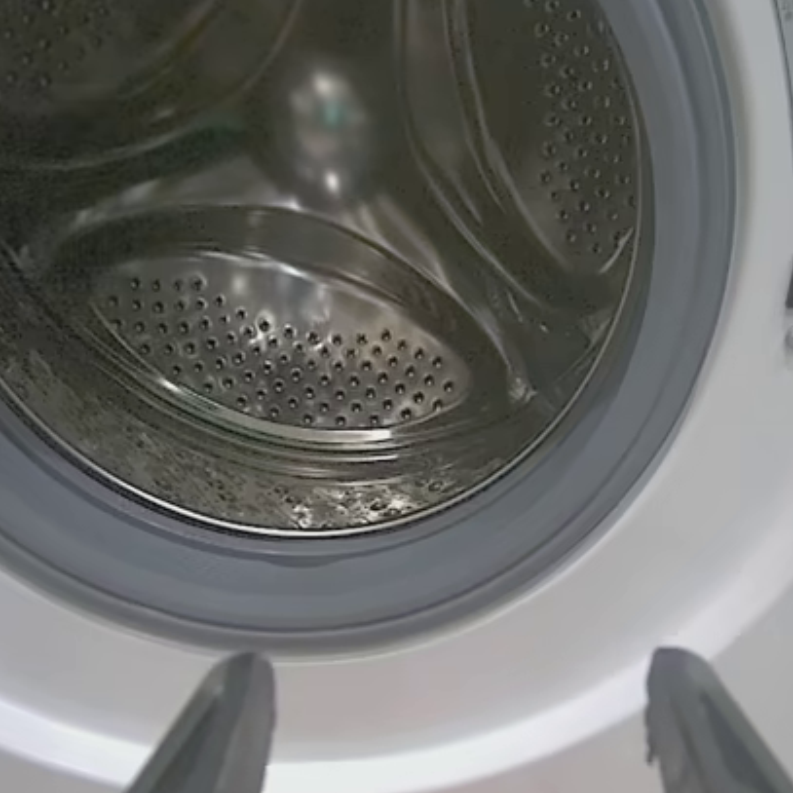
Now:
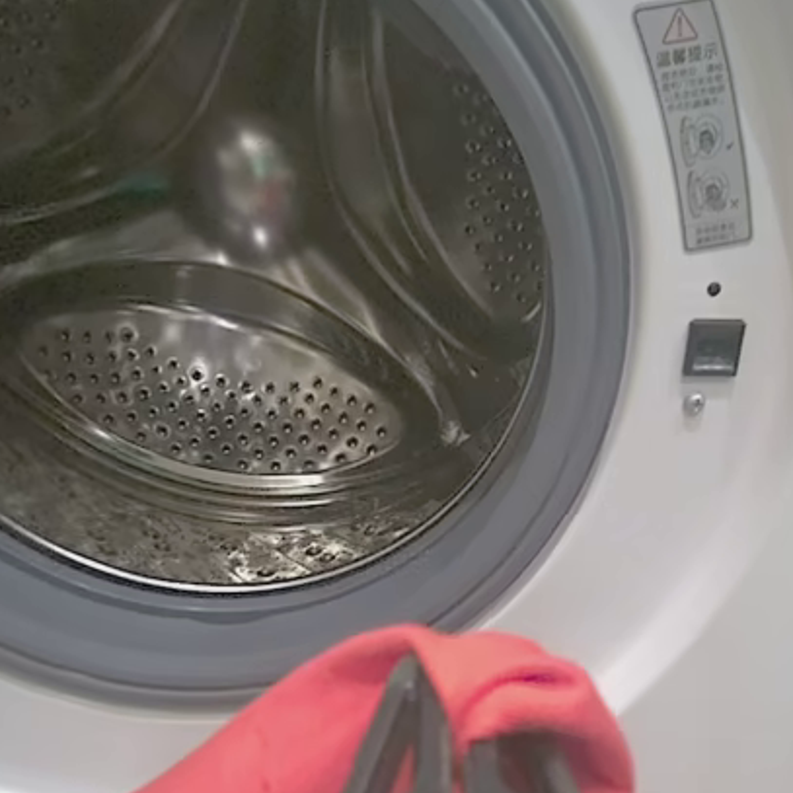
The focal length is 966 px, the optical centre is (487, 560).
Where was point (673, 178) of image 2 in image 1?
[786, 93]
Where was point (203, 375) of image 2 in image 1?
[271, 325]
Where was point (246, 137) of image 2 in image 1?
[320, 79]
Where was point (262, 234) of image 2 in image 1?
[334, 180]
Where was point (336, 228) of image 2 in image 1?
[409, 174]
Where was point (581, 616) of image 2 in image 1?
[662, 567]
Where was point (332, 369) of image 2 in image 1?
[400, 320]
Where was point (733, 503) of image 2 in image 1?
out of view
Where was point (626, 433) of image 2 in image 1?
[721, 370]
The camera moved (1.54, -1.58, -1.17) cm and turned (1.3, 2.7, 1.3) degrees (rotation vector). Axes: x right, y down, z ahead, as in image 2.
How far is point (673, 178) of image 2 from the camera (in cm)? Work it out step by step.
Match in image 1: (786, 93)
Lens distortion: small
Without the rotation = (786, 93) rotated by (-1.3, -2.7, -1.3) degrees = (724, 120)
Disparity in y = 120 − 178 = -58 px
Pixels from centre = 120 − 560 = -440 px
Depth = (focal length × move down − pixels from centre × move ahead) / disparity = (966 × (-1.58) − (-440) × (-1.17)) / (-58) = (-1526.28 − 514.8) / (-58) = -2041.08 / (-58) = 35.2 cm
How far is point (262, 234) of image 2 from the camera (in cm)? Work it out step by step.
Match in image 1: (334, 180)
Lens distortion: small
Without the rotation = (334, 180) rotated by (-1.3, -2.7, -1.3) degrees = (280, 206)
Disparity in y = 206 − 234 = -28 px
Pixels from centre = 206 − 560 = -354 px
Depth = (focal length × move down − pixels from centre × move ahead) / disparity = (966 × (-1.58) − (-354) × (-1.17)) / (-28) = (-1526.28 − 414.18) / (-28) = -1940.46 / (-28) = 69.3 cm
